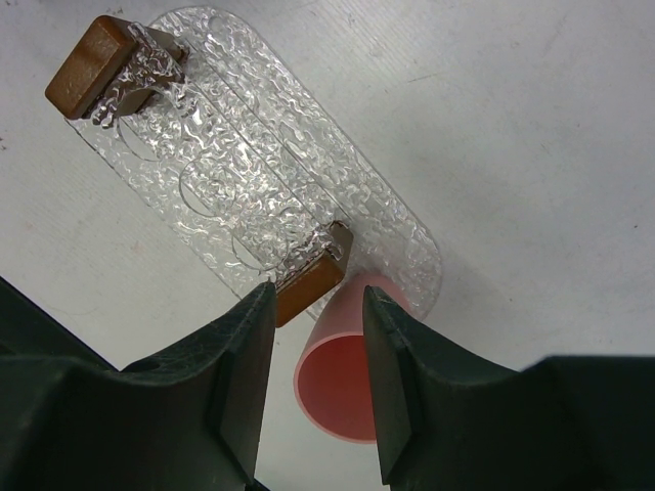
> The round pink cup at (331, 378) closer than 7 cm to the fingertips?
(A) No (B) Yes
(A) No
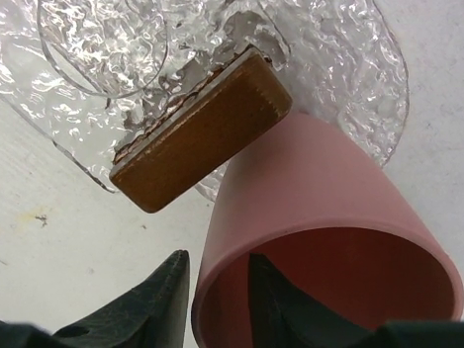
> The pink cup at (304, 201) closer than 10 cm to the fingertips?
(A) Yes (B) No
(A) Yes
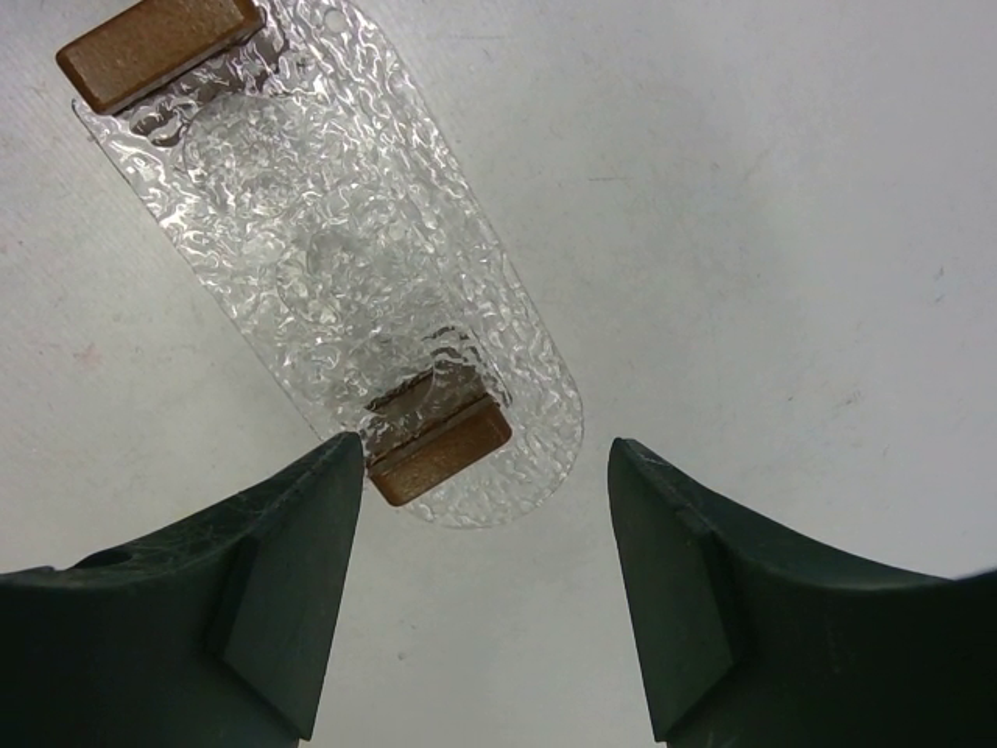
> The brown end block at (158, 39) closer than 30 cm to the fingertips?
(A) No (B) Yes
(B) Yes
